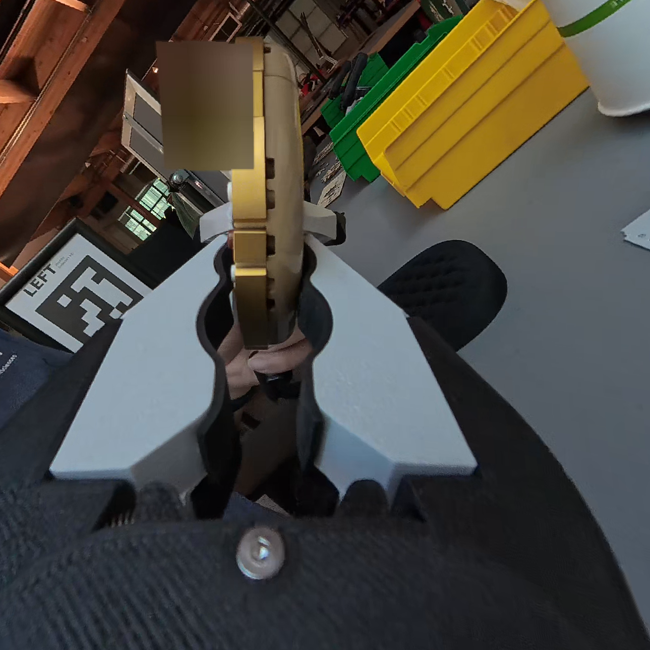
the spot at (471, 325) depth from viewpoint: 12 inches
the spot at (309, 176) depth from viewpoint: 53 inches
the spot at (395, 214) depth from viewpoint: 22 inches
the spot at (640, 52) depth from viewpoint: 11 inches
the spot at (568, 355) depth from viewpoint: 10 inches
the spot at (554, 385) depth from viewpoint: 10 inches
